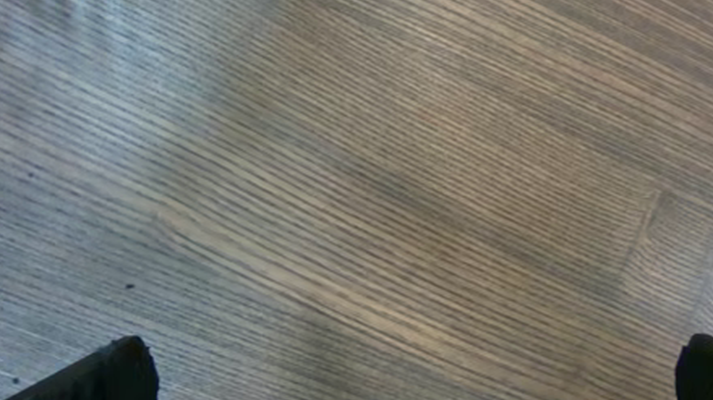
What is the distance between the camera and the spot at pixel x=321, y=289 (meters)? Return JSON. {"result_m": 0.190}
Please estimate how far the spot at pixel x=383, y=73 lies from the spot at pixel x=321, y=289. Report lengths in meters. Return JSON. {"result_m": 0.081}
I need to know if the spot at pixel x=618, y=101 is closer than 0.27m to the camera. Return JSON. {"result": true}
Could you estimate how far the spot at pixel x=383, y=73 is from the camera (meters)? Return JSON. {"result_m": 0.191}
Could you estimate how far the spot at pixel x=376, y=397 is from the camera (meters)? Return JSON. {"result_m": 0.191}
